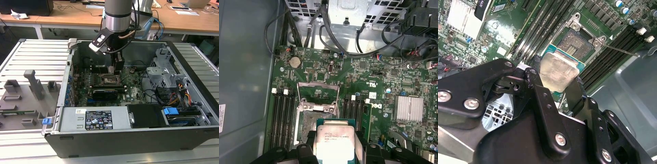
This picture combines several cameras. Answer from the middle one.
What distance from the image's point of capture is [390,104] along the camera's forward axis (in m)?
0.243

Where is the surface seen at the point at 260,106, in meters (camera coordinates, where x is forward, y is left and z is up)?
(0.218, 0.110, -0.038)

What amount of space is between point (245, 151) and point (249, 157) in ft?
0.071

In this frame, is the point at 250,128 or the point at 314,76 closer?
the point at 250,128

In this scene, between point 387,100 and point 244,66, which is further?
point 387,100

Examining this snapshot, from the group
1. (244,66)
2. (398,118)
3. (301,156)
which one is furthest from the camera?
(398,118)

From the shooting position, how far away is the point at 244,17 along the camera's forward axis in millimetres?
158

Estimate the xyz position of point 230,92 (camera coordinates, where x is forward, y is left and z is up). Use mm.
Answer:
(149, 108, -10)

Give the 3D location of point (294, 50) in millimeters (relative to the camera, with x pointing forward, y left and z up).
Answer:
(249, 62, 60)

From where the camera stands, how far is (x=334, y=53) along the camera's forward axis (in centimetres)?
24.7

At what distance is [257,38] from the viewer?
7.52 inches

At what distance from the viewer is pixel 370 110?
21.2cm

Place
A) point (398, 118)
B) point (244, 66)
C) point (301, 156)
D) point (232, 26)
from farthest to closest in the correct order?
point (398, 118), point (244, 66), point (232, 26), point (301, 156)

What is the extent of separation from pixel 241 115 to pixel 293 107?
0.084 meters

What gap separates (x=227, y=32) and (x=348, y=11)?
13.5 cm

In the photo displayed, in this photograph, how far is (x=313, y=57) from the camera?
24.9 centimetres

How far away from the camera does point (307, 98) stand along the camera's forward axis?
0.245m

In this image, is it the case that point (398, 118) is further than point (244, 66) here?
Yes

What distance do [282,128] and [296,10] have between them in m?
0.212

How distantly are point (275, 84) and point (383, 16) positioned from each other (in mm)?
224

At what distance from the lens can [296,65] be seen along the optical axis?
0.242m

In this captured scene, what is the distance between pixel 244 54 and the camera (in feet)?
0.547

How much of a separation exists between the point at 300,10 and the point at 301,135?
0.730 ft
